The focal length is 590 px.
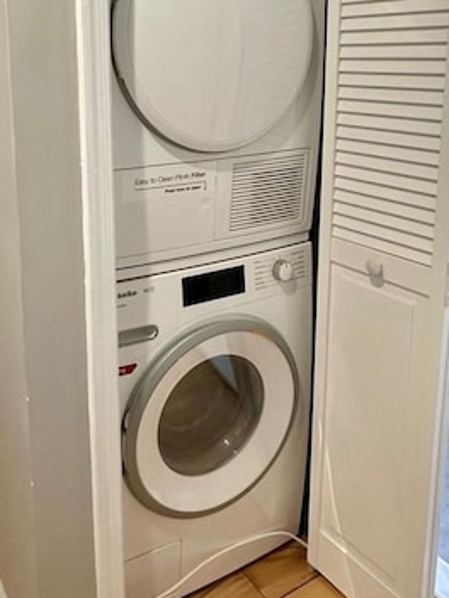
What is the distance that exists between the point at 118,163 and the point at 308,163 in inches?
19.8

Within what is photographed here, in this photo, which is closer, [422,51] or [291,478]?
[422,51]

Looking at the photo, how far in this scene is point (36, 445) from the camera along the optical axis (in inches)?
42.0

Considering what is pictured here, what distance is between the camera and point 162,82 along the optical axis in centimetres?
105

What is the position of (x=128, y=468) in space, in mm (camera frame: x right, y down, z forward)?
(-210, 327, 1319)

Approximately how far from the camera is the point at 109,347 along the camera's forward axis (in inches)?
42.9

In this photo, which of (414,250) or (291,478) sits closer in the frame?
(414,250)

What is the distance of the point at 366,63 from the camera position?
119 centimetres

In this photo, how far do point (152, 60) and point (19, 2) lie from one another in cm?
31

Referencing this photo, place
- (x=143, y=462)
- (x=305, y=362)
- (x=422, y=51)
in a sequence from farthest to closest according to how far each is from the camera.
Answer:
1. (x=305, y=362)
2. (x=143, y=462)
3. (x=422, y=51)

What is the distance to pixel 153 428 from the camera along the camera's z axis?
134 centimetres

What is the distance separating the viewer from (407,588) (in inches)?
59.7

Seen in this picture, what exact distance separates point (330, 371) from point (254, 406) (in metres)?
0.20

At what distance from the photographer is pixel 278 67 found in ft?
3.94

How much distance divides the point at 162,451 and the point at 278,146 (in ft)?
2.48

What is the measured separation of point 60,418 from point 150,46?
69cm

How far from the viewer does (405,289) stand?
50.6 inches

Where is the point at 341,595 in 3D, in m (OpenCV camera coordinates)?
(0.26, 0.68, 1.72)

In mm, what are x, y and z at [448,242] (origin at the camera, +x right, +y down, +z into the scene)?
(407, -124, 1174)

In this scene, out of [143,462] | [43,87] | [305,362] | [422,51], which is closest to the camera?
[43,87]

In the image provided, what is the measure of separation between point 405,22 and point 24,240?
2.68ft

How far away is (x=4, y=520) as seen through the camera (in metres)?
1.35

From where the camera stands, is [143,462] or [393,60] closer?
[393,60]
